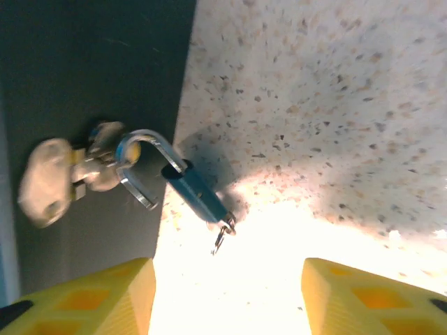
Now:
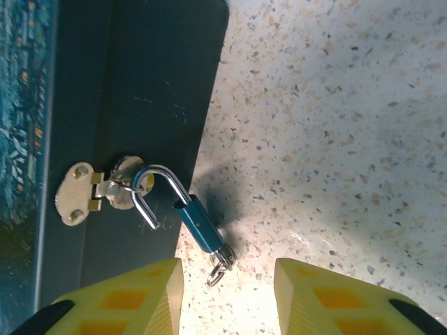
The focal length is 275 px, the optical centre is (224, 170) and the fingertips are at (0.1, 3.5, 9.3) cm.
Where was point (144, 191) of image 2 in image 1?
[130, 164]
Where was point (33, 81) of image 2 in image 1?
out of view
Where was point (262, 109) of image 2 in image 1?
[260, 51]
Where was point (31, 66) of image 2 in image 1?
out of view
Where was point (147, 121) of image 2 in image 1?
[124, 71]
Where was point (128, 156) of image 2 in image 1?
[105, 122]
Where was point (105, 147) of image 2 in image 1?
[75, 113]
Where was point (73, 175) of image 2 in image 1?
[43, 159]
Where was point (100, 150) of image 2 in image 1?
[70, 117]
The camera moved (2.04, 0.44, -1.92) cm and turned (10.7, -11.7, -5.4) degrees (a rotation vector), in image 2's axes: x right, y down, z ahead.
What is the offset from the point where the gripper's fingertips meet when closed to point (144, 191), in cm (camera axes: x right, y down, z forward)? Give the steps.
Match in image 1: (130, 164)
Lens distortion: small
Without the rotation = (130, 164) rotated by (-10.7, 11.7, 5.4) degrees = (187, 209)
Disparity in x = 187 - 144 = 43 px
Pixels from centre = 187 - 224 = -37 px
Depth = (focal length × move right - pixels from centre × move ahead) / disparity = (275 × 2.04 - (-37) × (-1.92)) / 43 = (561 - 71.04) / 43 = 489.96 / 43 = 11.4 cm
Right of the camera = (x - centre x) × depth / focal length = (144 - 224) × 11.4 / 275 = -3.3 cm
Down from the camera = (y - centre y) × depth / focal length = (191 - 170) × 11.4 / 275 = 0.9 cm
Offset = (right, down, depth) - fingertips = (-3.3, 0.9, 11.4) - (0.1, 3.5, 9.3) = (-3.4, -2.6, 2.1) cm
Is that point where the fingertips would close? no
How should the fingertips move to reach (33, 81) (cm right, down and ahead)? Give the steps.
Match in image 1: out of view, so can't triangulate
Estimated depth ≈ 7.6 cm
Right of the camera = (x - centre x) × depth / focal length = (33 - 224) × 7.6 / 275 = -5.3 cm
Down from the camera = (y - centre y) × depth / focal length = (81 - 170) × 7.6 / 275 = -2.5 cm
Offset = (right, down, depth) - fingertips = (-5.3, -2.5, 7.6) - (0.1, 3.5, 9.3) = (-5.4, -6.0, -1.7) cm
Is that point where the fingertips would close? no
